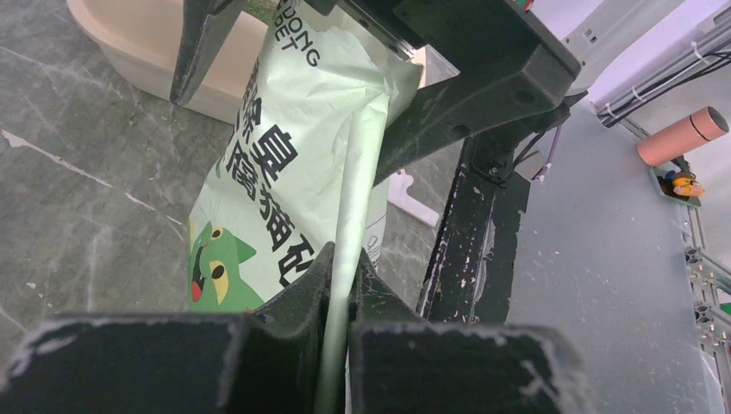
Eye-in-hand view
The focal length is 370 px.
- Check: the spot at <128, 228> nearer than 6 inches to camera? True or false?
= false
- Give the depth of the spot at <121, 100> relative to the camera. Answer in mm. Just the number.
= 385
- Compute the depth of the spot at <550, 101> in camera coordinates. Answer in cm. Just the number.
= 12.7
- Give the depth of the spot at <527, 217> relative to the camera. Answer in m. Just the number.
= 0.558
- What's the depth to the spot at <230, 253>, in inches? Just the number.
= 7.9
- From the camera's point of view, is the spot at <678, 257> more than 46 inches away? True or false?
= false
